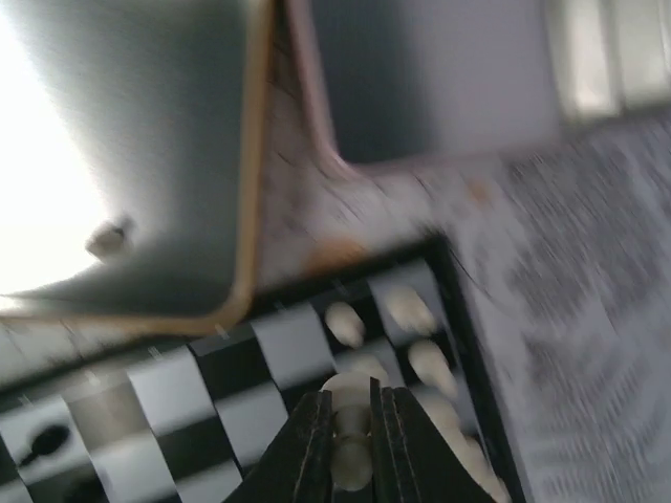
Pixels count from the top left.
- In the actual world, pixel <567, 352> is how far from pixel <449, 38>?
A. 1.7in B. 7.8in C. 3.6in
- B. 7.8in
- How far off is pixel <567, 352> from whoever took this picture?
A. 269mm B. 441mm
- A. 269mm
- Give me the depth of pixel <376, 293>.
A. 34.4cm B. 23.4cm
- B. 23.4cm
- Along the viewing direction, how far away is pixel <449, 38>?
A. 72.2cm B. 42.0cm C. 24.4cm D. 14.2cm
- C. 24.4cm
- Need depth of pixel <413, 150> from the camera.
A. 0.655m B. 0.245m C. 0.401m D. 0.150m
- B. 0.245m
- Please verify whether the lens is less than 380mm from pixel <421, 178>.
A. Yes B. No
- A. Yes
